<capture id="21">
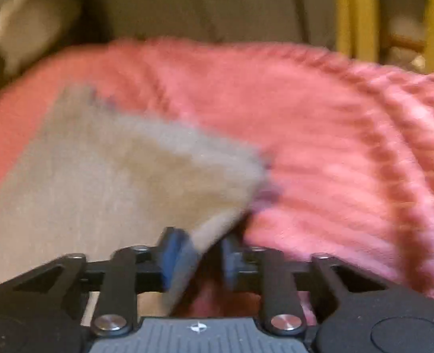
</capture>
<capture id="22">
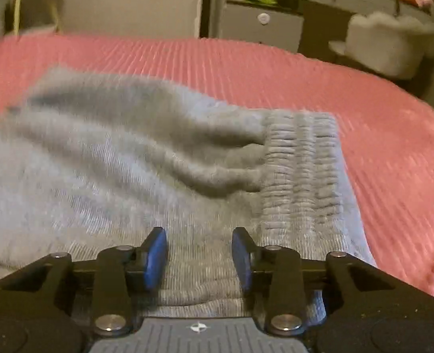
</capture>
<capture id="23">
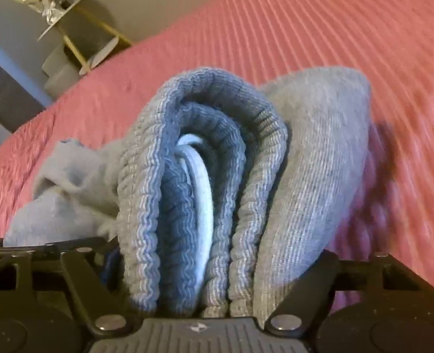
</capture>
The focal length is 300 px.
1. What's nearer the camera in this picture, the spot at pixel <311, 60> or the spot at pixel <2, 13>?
the spot at pixel <311, 60>
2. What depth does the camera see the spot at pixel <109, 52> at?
~189 cm
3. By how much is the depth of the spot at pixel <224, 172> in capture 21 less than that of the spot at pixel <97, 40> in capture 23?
182 cm
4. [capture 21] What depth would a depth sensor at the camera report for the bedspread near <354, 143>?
~18 cm
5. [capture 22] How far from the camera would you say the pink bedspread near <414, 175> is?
~35 cm
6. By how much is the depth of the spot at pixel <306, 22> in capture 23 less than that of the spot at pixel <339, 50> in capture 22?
105 cm
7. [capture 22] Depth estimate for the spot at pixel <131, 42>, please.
~63 cm
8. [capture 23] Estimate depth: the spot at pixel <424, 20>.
~24 cm
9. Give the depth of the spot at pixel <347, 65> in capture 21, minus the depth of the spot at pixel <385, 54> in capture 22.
-96 cm
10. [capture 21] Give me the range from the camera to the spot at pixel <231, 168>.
~16 cm
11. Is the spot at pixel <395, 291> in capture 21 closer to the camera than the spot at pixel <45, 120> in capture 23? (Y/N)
Y
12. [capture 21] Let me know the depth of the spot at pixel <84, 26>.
~131 cm
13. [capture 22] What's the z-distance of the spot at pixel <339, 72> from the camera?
~63 cm
